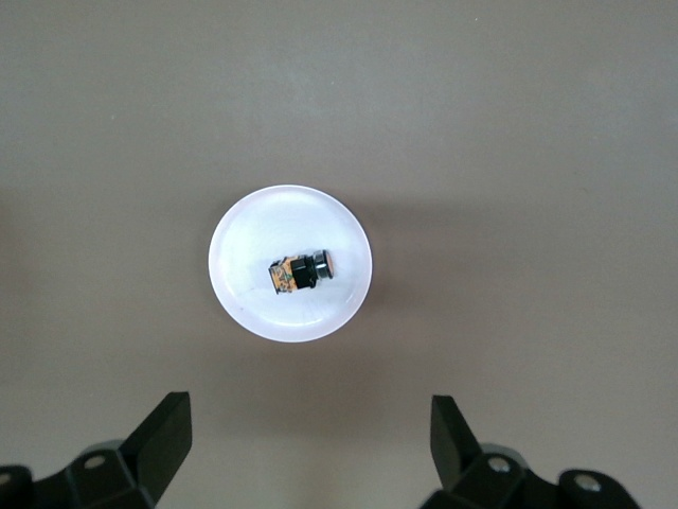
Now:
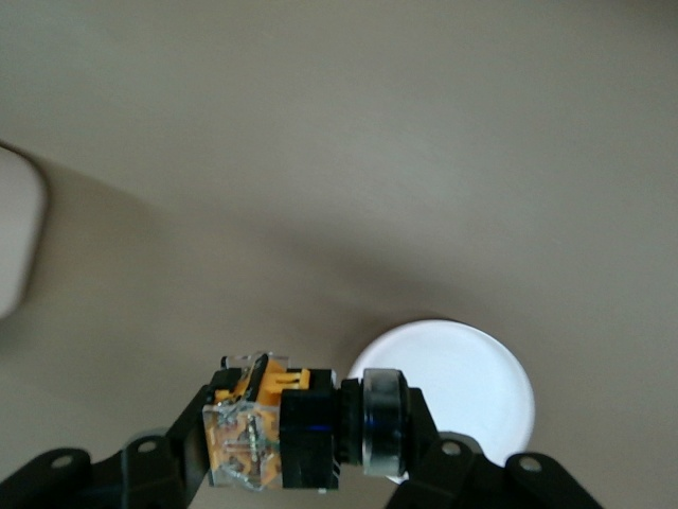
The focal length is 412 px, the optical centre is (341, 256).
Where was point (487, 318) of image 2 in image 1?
[306, 177]
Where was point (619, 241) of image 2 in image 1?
[386, 66]
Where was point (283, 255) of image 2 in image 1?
[113, 188]
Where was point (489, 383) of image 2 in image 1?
[330, 232]
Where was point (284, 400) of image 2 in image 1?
moved
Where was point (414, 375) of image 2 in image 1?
[267, 250]
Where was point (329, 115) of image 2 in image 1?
[94, 44]
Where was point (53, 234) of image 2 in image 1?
out of view
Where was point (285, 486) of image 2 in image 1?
moved
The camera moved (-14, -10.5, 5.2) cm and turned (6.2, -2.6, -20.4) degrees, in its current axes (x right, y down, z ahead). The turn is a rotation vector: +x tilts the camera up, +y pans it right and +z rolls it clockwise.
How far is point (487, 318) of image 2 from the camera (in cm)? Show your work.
In image 1: (306, 177)
Lens distortion: small
With the camera's turn undone = (306, 177) rotated by (-6.2, 2.6, 20.4) degrees = (346, 218)
Parallax in x = 346 - 487 = -141 px
Pixels from centre = 346 - 341 = 5 px
Depth = (focal length · move right - pixels from centre · move ahead) / parallax = (412 · (-14) - 5 · 5.2) / (-141) = (-5768 - 26) / (-141) = -5794 / (-141) = 41.1 cm
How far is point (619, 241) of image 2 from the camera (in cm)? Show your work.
In image 1: (386, 66)
Lens distortion: small
With the camera's turn undone = (386, 66) rotated by (-6.2, 2.6, 20.4) degrees = (456, 145)
Parallax in x = 456 - 619 = -163 px
Pixels from centre = 456 - 341 = 115 px
Depth = (focal length · move right - pixels from centre · move ahead) / parallax = (412 · (-14) - 115 · 5.2) / (-163) = (-5768 - 598) / (-163) = -6366 / (-163) = 39.1 cm
